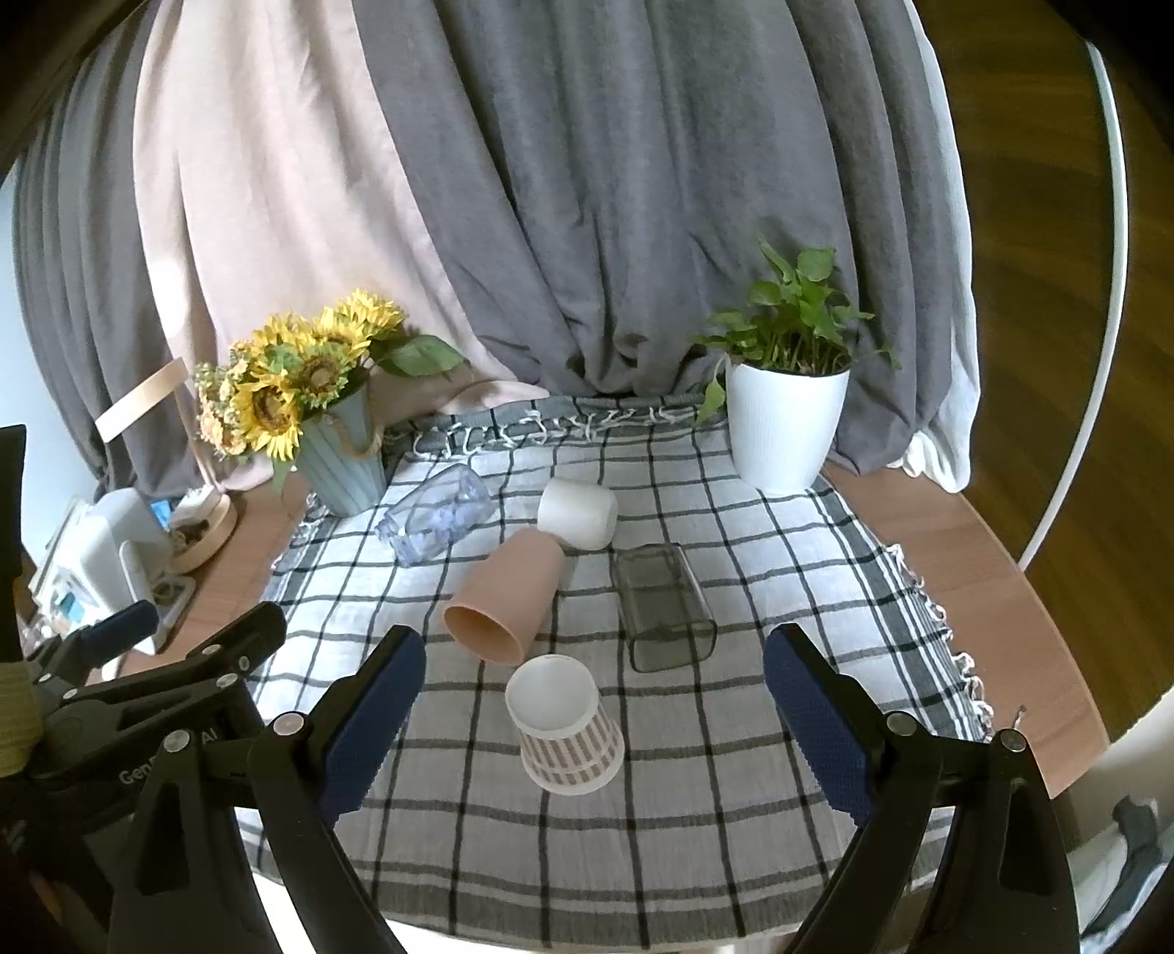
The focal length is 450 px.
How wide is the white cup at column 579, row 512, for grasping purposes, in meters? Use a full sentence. The real-world width of the white cup at column 579, row 512 is close to 0.08 meters.
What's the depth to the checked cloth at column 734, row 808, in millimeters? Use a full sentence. From the viewpoint of this photo, the checked cloth at column 734, row 808 is 241 millimeters away.
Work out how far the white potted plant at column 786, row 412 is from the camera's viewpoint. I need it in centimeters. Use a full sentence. The camera is separated from the white potted plant at column 786, row 412 by 42 centimeters.
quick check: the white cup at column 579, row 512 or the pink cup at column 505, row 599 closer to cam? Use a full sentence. Of the white cup at column 579, row 512 and the pink cup at column 505, row 599, the one in front from the camera's view is the pink cup.
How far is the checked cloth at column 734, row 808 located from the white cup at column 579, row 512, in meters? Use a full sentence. Measured point to point, the checked cloth at column 734, row 808 and the white cup at column 579, row 512 are 0.29 meters apart.
